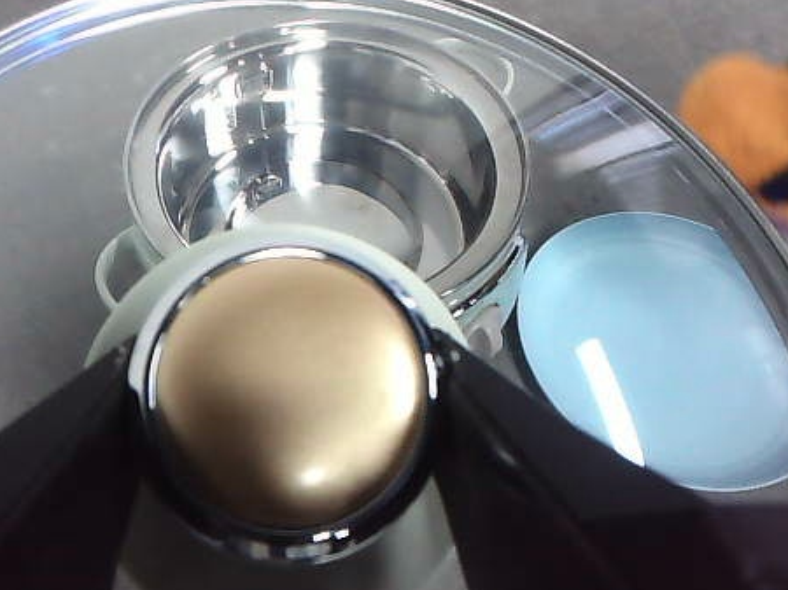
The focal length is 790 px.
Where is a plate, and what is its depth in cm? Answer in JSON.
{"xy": [659, 344], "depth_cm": 52.9}
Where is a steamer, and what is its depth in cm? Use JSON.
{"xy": [326, 151], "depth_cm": 58.2}
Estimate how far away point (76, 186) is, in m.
0.637
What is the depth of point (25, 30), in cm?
25.5
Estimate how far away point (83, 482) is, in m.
0.094
